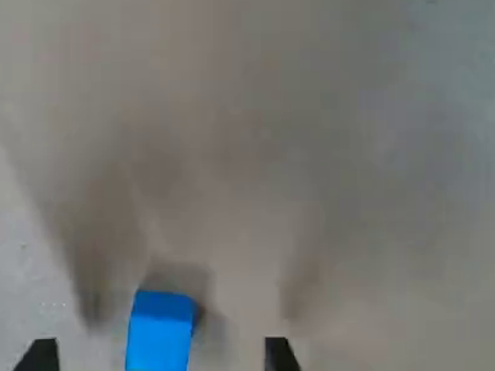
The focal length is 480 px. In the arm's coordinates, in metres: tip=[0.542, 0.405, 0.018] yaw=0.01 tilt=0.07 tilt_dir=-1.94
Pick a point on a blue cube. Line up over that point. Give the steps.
Blue cube: pixel (163, 316)
Where the gripper would land: (165, 350)
Error right in the picture ≈ 0.000 m
Error up in the picture ≈ 0.012 m
Picture right, in the arm's axes = (cos(yaw), sin(yaw)) = (cos(0.01), sin(0.01)) = (1.000, 0.010)
Picture up, in the arm's axes = (-sin(yaw), cos(yaw)) = (-0.010, 1.000)
Move = error right · picture right + error up · picture up = 0.000 · (1.000, 0.010) + 0.012 · (-0.010, 1.000) = (0.000, 0.012) m
Goal = tip + move = (0.542, 0.405) + (0.000, 0.012) = (0.542, 0.417) m
Length of the move = √(0.000² + 0.012²) = 0.012 m
Lined up to begin with (within 0.02 m)? 0.012 < 0.02, so yes
